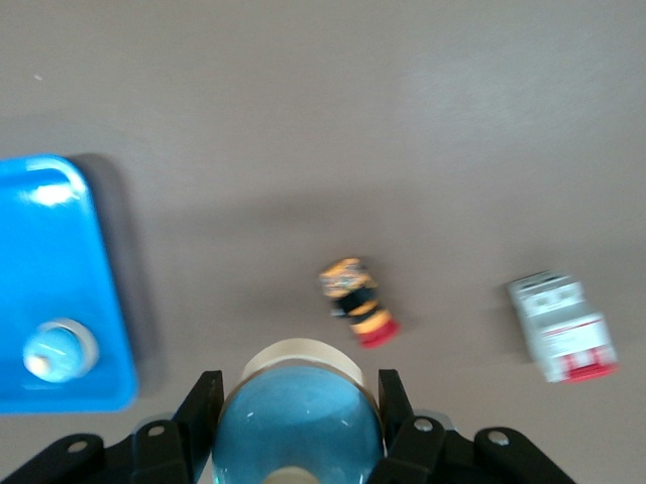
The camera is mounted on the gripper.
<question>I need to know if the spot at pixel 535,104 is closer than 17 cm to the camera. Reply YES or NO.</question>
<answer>NO</answer>
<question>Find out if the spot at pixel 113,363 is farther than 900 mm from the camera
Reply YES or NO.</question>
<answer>NO</answer>
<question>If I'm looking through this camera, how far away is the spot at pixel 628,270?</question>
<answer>Estimated at 32.1 cm.</answer>
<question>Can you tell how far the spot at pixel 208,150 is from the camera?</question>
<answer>Roughly 35.3 cm.</answer>
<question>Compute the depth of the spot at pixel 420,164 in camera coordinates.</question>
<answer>Approximately 32.7 cm.</answer>
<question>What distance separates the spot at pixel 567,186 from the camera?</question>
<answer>Estimated at 31.3 cm.</answer>
